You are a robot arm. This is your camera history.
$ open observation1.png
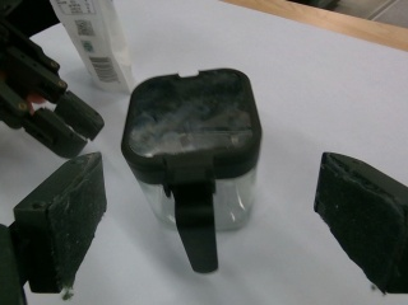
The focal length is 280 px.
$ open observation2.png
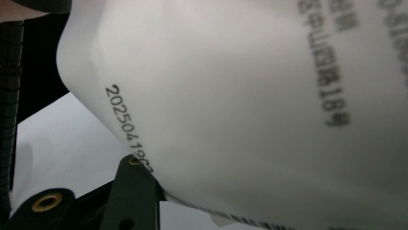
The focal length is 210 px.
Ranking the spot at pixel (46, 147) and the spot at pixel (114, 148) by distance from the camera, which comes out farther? The spot at pixel (46, 147)
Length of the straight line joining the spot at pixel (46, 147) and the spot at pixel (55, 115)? 69 mm
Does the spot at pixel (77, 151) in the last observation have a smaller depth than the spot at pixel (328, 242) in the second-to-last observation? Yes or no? No
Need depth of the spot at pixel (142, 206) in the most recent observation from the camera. 61 mm
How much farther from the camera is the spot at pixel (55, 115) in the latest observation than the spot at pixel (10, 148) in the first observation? 42 mm
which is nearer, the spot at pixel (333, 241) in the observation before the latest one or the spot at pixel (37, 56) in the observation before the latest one The spot at pixel (333, 241) in the observation before the latest one
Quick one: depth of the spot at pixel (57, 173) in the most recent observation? 222 mm
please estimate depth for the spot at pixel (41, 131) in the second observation 293 mm
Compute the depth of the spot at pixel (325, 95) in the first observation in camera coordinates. 278 mm
